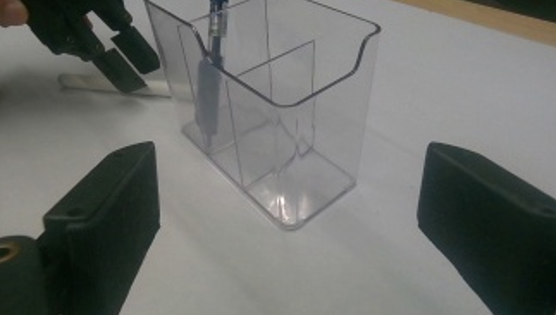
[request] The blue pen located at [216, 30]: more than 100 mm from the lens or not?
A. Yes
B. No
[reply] A
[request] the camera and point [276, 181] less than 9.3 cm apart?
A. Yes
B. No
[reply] B
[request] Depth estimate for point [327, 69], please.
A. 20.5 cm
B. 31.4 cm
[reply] A
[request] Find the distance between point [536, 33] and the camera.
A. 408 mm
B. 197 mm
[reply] A
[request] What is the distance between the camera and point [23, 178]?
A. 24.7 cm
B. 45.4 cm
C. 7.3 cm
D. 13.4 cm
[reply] A
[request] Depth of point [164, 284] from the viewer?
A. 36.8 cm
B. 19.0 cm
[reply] B
